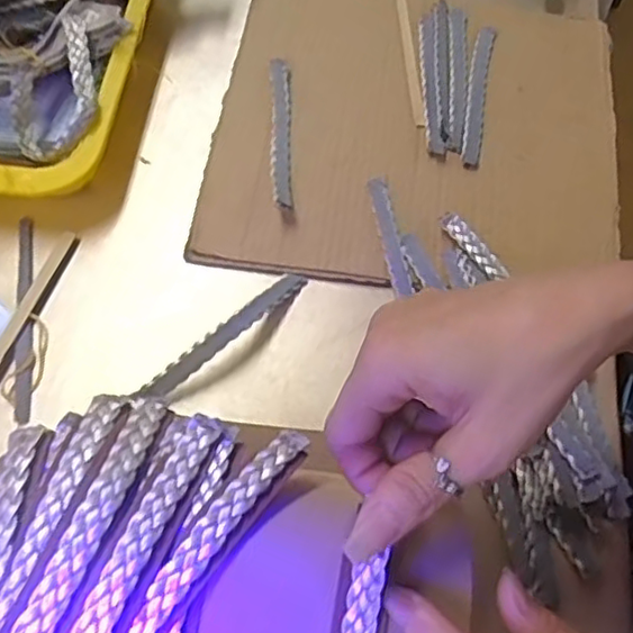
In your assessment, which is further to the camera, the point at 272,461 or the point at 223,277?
the point at 223,277

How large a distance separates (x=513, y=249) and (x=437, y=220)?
0.175ft

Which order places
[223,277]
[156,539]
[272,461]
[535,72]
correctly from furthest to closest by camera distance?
[535,72] → [223,277] → [272,461] → [156,539]

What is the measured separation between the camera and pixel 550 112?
1.658 ft

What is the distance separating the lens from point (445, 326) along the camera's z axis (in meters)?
0.256

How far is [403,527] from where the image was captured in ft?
0.838

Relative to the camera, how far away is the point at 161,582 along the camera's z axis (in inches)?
10.82

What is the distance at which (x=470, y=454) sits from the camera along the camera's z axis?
0.818ft

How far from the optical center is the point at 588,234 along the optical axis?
461mm

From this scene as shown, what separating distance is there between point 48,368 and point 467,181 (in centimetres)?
28.8

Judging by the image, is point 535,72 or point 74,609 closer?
point 74,609

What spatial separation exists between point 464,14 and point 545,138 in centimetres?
12.7

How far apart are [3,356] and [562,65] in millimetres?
436

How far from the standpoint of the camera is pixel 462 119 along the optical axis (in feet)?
1.614

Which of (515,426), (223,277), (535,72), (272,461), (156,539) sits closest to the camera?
(515,426)

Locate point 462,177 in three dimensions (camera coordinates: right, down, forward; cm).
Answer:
(10.2, -9.7, 47.6)

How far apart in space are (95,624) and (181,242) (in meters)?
0.255

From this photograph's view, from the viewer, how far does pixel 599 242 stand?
1.506 feet

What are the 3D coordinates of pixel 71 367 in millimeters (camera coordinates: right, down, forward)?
(-140, 28, 432)

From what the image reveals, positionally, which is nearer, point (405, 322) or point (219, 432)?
point (405, 322)

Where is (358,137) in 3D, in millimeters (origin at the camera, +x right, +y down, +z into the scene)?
(30, -127, 490)

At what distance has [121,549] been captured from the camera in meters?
0.275

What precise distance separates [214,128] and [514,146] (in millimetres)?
216
